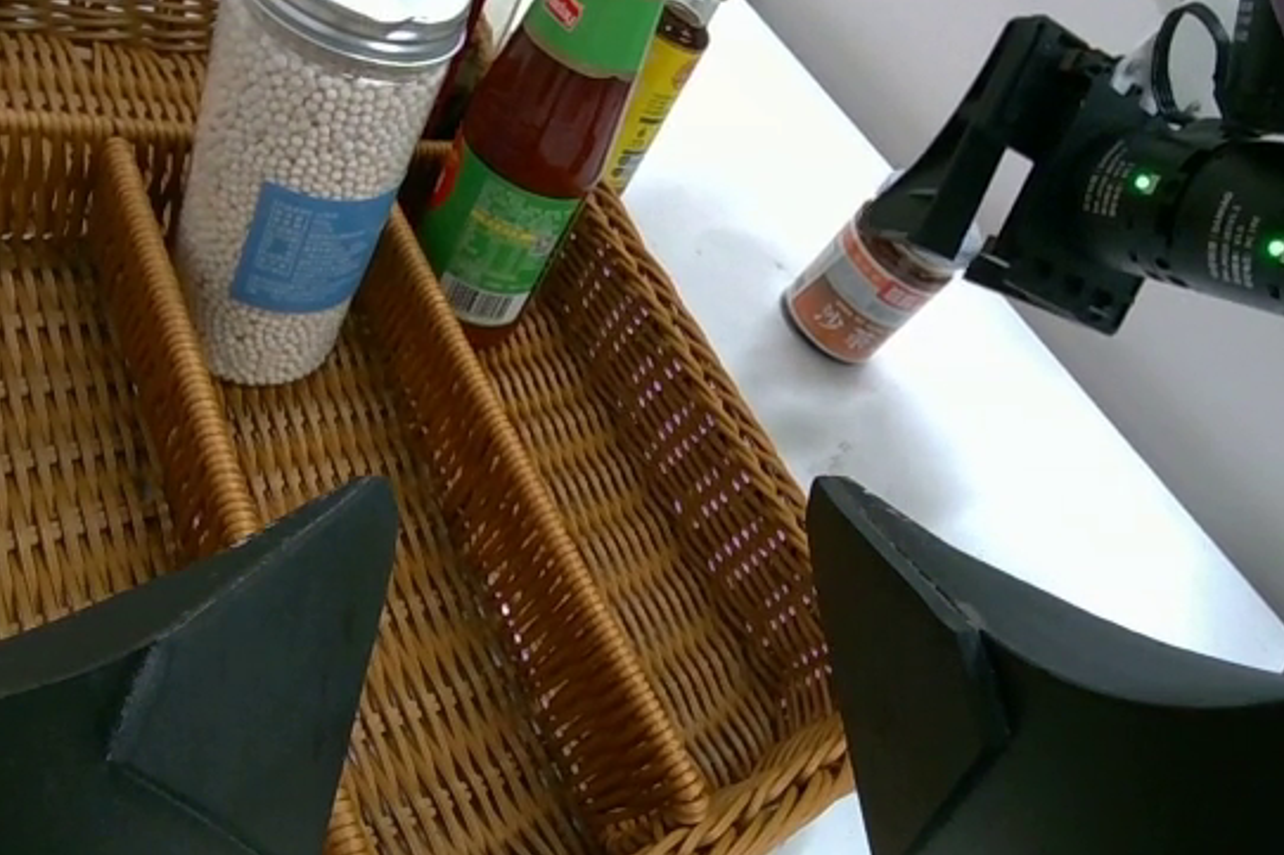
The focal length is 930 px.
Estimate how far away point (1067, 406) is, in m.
0.632
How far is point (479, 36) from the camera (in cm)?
33.7
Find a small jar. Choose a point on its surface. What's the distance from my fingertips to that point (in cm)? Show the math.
Where the fingertips would meet: at (597, 497), depth ≈ 14.9 cm
Small jar: at (347, 3), depth ≈ 21.6 cm
Ahead = object depth - fingertip depth = 21.6 - 14.9 = 6.7 cm
Right of the fingertips ≈ -6.1 cm
Down from the fingertips ≈ -10.9 cm
Distance = √(ahead² + right² + down²) = √(6.7² + (-6.1)² + (-10.9)²) = 14.2 cm
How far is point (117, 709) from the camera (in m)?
0.070
